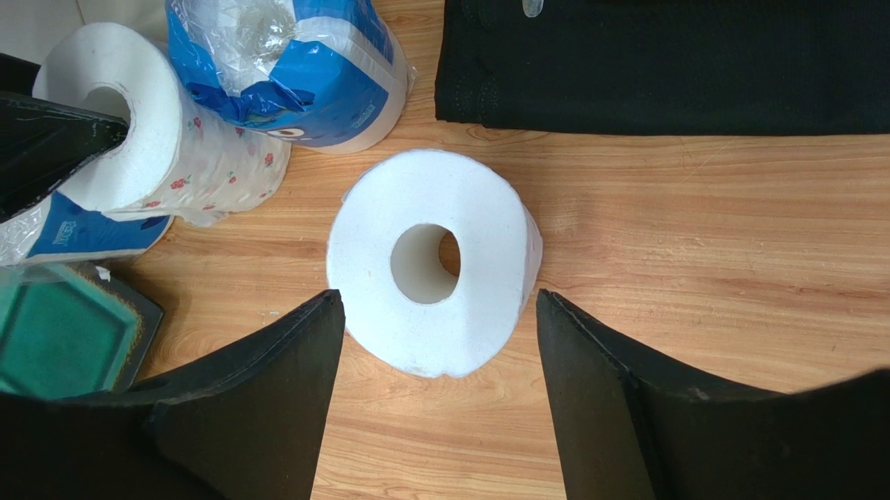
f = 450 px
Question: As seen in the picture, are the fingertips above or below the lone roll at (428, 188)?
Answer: Below

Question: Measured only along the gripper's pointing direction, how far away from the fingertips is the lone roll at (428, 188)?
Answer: 80 millimetres

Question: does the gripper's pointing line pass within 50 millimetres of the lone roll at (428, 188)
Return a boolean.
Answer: True

